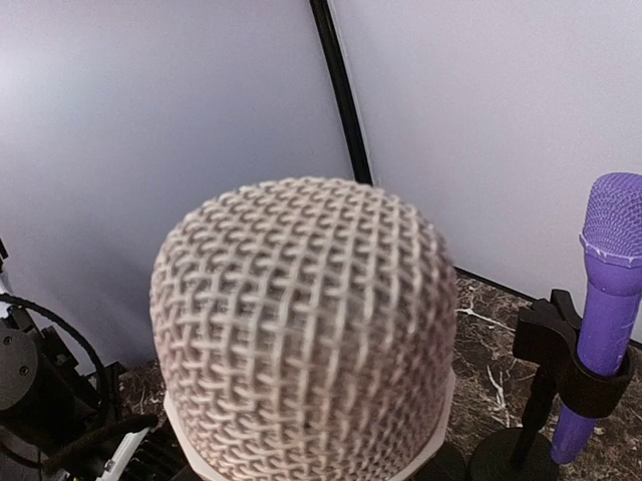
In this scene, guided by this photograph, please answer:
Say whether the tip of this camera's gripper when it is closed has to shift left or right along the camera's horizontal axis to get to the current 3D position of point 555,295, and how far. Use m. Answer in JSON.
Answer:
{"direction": "right", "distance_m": 0.181}

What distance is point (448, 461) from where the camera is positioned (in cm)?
31.3

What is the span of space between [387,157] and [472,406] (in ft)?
1.836

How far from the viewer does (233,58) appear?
63.4 centimetres

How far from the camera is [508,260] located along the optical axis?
57.1 centimetres

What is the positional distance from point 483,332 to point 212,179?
0.585 meters

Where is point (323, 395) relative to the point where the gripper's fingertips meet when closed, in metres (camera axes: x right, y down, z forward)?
(0.001, -0.029, -0.045)

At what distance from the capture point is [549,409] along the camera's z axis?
0.714ft

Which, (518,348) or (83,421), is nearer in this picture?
(83,421)

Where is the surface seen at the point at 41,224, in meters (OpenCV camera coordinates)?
(-0.519, -0.031, 0.520)

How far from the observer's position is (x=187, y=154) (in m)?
0.642

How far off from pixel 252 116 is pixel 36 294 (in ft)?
1.937

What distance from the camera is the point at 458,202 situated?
63.2 cm

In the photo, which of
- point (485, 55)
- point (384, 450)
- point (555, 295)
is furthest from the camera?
point (485, 55)

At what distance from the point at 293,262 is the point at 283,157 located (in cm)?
72.6

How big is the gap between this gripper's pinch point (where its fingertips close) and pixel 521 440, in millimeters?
292

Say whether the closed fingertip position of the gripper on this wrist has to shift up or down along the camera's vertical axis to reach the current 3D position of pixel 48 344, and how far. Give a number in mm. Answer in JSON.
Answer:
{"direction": "down", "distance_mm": 33}

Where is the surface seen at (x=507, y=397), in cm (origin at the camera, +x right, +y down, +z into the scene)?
(26.1, 20.8, 37.6)

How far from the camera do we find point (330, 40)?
2.322 feet

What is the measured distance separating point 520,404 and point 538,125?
39.6cm

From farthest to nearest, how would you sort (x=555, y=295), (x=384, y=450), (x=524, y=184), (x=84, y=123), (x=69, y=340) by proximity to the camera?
(x=69, y=340), (x=84, y=123), (x=524, y=184), (x=555, y=295), (x=384, y=450)

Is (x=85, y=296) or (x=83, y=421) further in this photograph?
(x=85, y=296)

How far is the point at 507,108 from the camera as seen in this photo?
1.483ft

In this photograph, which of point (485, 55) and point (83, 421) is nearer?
point (83, 421)

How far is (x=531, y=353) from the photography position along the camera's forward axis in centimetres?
20.4

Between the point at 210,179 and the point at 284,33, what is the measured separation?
1.210 ft

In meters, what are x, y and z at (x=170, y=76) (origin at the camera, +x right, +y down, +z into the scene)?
(-0.277, -0.322, 0.581)
